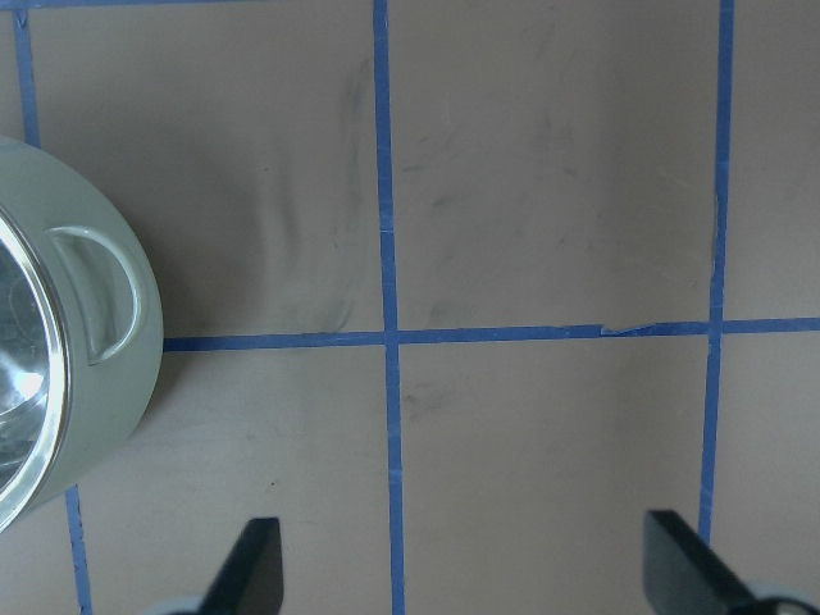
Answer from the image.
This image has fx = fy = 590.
1. gripper-frame offset to the lid at pixel (x=32, y=364)?
a: 26.2cm left, 0.0cm up, 22.8cm forward b: 26.2cm right, 0.0cm up, 22.8cm forward
a
